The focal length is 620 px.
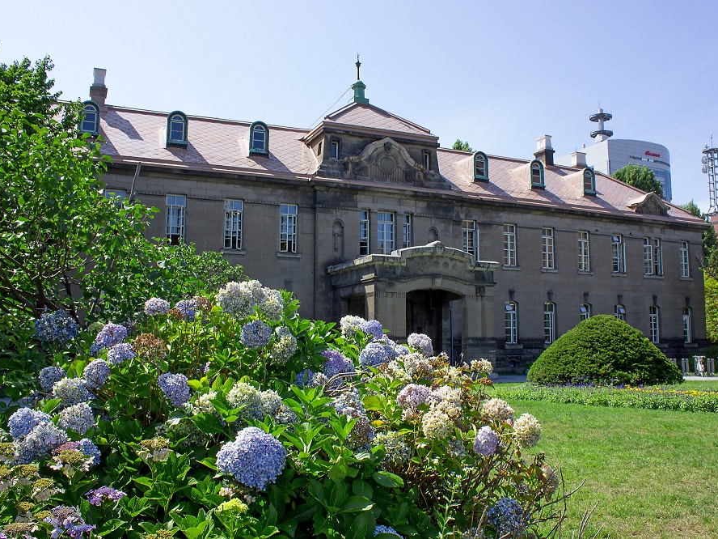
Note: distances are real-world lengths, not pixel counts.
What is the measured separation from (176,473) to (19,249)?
12.8ft

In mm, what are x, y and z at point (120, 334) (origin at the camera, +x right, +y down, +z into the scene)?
(-1656, 453, 4302)

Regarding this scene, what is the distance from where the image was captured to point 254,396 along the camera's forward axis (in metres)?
3.33

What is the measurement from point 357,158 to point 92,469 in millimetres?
25317

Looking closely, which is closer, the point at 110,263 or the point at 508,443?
the point at 508,443

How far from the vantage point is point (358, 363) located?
16.0ft

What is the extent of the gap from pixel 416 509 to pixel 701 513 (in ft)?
16.4

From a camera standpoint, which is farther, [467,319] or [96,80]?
[96,80]

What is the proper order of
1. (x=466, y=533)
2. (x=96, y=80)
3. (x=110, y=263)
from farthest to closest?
(x=96, y=80) > (x=110, y=263) > (x=466, y=533)

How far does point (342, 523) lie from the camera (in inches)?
121

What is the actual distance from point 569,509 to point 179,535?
480cm

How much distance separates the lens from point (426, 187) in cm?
2951

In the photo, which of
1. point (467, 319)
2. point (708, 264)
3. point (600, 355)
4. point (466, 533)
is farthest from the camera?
point (708, 264)

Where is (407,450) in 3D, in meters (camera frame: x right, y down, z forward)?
(0.28, 1.04, 3.57)

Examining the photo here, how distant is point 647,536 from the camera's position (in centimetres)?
609

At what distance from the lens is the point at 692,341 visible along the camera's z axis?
37.0m

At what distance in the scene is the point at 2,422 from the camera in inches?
159

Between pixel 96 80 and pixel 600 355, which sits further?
pixel 96 80

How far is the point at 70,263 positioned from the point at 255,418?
3520 millimetres

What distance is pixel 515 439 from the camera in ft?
11.7

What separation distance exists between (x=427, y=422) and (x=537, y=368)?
1774cm

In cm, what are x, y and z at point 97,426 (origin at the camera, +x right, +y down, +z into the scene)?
(-156, 94, 368)

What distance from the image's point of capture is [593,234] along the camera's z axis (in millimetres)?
34648
